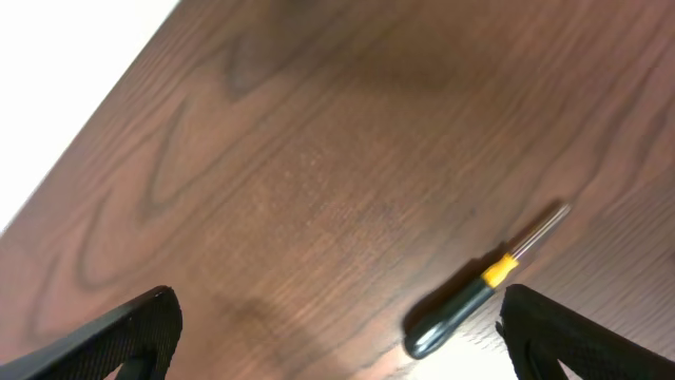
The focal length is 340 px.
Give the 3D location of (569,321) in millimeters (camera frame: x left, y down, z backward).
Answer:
(-50, 29, -73)

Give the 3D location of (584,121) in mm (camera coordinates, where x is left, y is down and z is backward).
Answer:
(-167, -44, -225)

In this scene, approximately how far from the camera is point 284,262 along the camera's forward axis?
11.07 inches

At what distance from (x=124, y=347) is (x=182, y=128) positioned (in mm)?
255

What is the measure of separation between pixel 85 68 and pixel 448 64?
0.923 ft

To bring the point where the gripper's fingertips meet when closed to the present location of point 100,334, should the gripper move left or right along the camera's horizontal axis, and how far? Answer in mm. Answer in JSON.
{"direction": "left", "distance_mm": 47}

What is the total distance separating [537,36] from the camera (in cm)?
23.0

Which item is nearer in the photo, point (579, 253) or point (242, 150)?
point (579, 253)

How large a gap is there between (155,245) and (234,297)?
9.0 centimetres

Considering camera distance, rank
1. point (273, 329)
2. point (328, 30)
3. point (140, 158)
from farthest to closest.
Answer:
point (140, 158) > point (273, 329) > point (328, 30)

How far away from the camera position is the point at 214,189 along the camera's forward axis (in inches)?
11.57

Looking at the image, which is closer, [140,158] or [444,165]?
[444,165]

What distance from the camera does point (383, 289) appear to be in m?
0.262

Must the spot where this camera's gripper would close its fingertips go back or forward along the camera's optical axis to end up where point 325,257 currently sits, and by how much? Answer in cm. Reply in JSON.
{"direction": "forward", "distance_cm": 17.8}

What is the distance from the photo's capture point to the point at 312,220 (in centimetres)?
27.4

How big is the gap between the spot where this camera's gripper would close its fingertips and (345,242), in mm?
174

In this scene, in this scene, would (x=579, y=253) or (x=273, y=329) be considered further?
(x=273, y=329)

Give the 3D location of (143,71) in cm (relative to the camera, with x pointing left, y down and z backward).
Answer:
(17.1, -10.5, -30.5)

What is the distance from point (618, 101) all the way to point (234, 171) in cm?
28.1

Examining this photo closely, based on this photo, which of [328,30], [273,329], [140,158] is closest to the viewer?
[328,30]

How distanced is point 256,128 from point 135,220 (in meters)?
0.148

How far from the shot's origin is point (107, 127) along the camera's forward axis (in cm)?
31.8

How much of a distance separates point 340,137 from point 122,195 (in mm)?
213

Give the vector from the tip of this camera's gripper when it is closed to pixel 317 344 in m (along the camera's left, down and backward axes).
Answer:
(0.013, 0.092, -0.182)

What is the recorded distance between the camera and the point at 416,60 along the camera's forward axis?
0.250 meters

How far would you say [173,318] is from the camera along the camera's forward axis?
0.095m

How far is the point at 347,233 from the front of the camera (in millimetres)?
267
